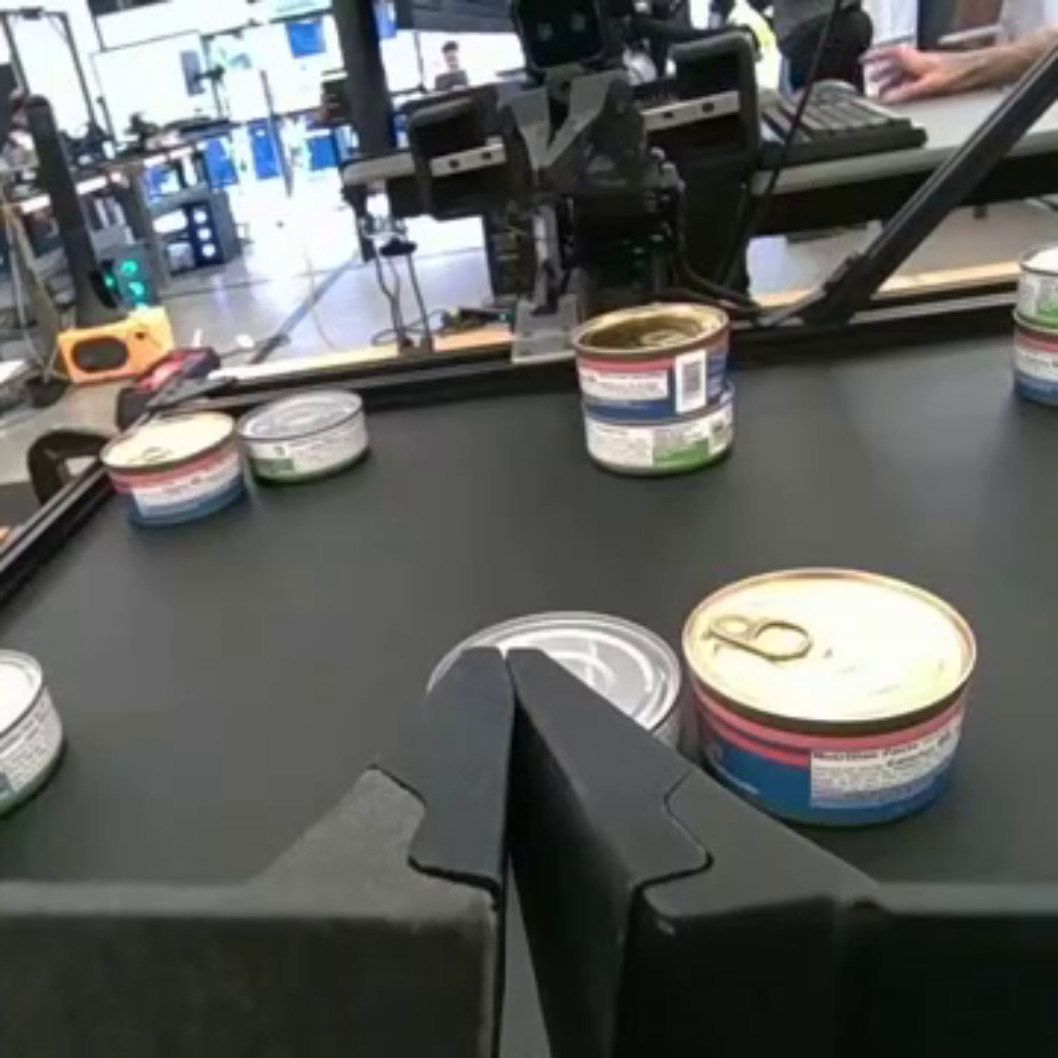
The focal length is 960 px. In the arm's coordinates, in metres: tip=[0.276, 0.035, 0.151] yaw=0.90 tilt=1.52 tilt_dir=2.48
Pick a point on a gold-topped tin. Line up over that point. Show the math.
Gold-topped tin: pixel (830, 692)
Where the gripper would land: below the image
Error right in the image ≈ 0.093 m
Error up in the image ≈ 0.149 m
Image right, in the arm's axes = (cos(yaw), sin(yaw)) = (cos(0.90), sin(0.90)) = (0.622, 0.783)
Image up, in the arm's axes = (-sin(yaw), cos(yaw)) = (-0.783, 0.622)
Move = error right × image right + error up × image up = 0.093 × (0.622, 0.783) + 0.149 × (-0.783, 0.622) = (-0.059, 0.165) m
Target = tip + move = (0.276, 0.035) + (-0.059, 0.165) = (0.217, 0.200) m
Distance to move = √((-0.059)² + 0.165²) = 0.175 m
Lined up already (within 0.02 m)? 0.175 ≥ 0.02, so no
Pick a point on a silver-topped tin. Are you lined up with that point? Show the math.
Silver-topped tin: pixel (606, 653)
Where the gripper would land: below the image
Error right in the image ≈ 0.035 m
Error up in the image ≈ 0.201 m
Image right, in the arm's axes = (cos(yaw), sin(yaw)) = (cos(0.90), sin(0.90)) = (0.622, 0.783)
Image up, in the arm's axes = (-sin(yaw), cos(yaw)) = (-0.783, 0.622)
Move = error right × image right + error up × image up = 0.035 × (0.622, 0.783) + 0.201 × (-0.783, 0.622) = (-0.136, 0.152) m
Target = tip + move = (0.276, 0.035) + (-0.136, 0.152) = (0.140, 0.187) m
Distance to move = √((-0.136)² + 0.152²) = 0.204 m
Lined up (within 0.02 m)? 0.204 ≥ 0.02, so no
